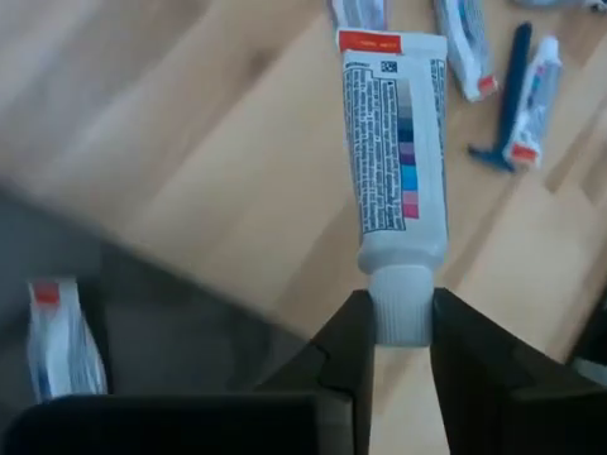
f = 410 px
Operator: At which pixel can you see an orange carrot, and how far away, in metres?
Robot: Not in frame
